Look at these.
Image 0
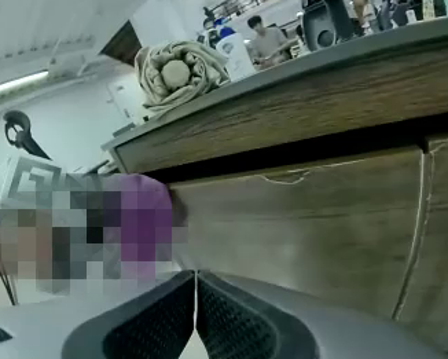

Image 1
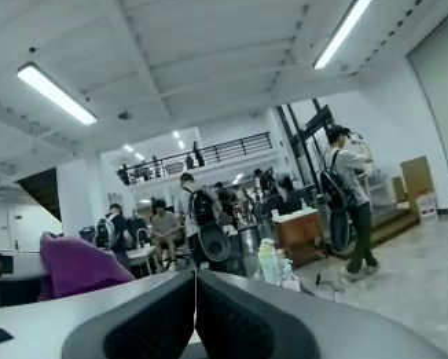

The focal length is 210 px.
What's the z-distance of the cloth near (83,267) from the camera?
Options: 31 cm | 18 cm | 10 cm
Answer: 18 cm
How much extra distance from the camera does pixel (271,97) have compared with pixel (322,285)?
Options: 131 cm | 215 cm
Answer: 131 cm
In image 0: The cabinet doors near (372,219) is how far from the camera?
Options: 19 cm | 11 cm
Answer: 19 cm
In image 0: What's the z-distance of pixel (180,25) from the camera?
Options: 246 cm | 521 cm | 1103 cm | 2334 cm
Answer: 246 cm
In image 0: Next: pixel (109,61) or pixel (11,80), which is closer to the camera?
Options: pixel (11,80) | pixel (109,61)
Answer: pixel (11,80)
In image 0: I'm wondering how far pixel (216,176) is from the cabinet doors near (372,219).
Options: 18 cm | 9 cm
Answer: 18 cm
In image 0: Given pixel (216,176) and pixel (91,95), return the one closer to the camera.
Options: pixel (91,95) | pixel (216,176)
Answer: pixel (216,176)
